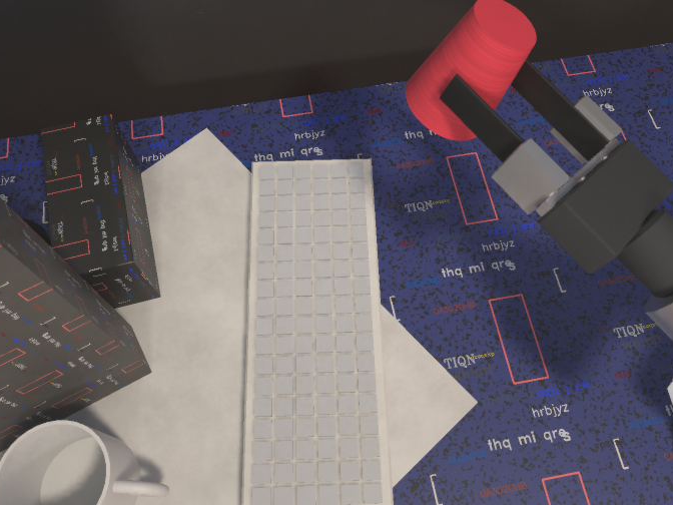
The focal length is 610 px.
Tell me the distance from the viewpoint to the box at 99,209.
~55.6 cm
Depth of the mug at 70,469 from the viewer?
~54.6 cm
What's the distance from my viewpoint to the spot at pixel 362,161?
~66.5 cm
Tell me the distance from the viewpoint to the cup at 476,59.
~38.6 cm
